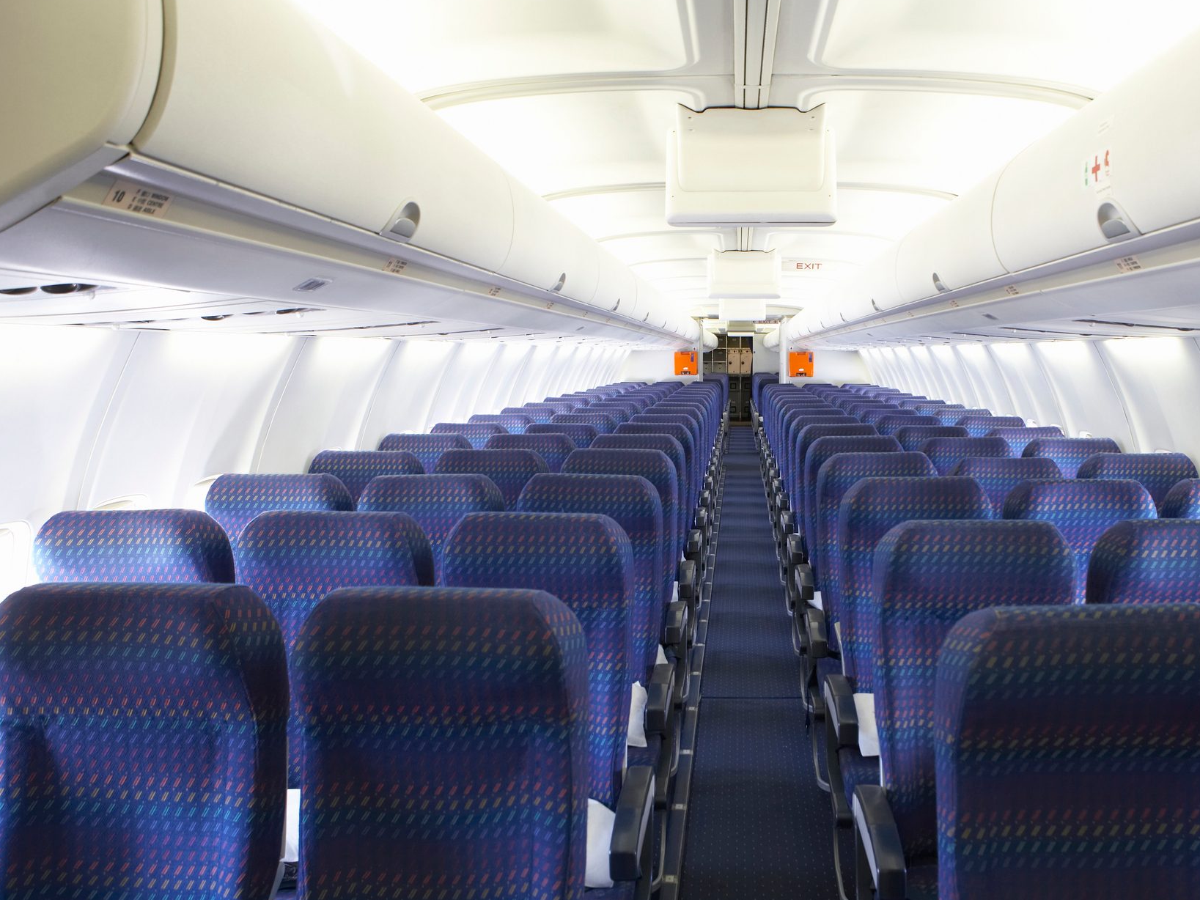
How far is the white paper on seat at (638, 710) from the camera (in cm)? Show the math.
Opposite edges: (637, 681), (637, 746)
Actual size: about 24.3 cm
Apparent size = 746 - 681 = 65 px
Focal length: about 830 px
Depth = focal length * actual size / apparent size = 830 * 24.3 / 65 = 310.3 cm
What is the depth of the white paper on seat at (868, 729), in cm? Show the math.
Opposite edges: (862, 692), (870, 757)
Actual size: about 23.1 cm
Apparent size = sqrt((870 - 862)^2 + (757 - 692)^2) = 65 px
Depth = focal length * actual size / apparent size = 830 * 23.1 / 65 = 295.0 cm
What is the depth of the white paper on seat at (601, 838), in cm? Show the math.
Opposite edges: (600, 801), (598, 888)
Actual size: about 24.1 cm
Apparent size = sqrt((600 - 598)^2 + (888 - 801)^2) = 87 px
Depth = focal length * actual size / apparent size = 830 * 24.1 / 87 = 229.9 cm
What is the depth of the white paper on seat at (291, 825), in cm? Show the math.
Opposite edges: (292, 788), (290, 862)
Actual size: about 21.7 cm
Apparent size = sqrt((292 - 290)^2 + (862 - 788)^2) = 74 px
Depth = focal length * actual size / apparent size = 830 * 21.7 / 74 = 243.4 cm
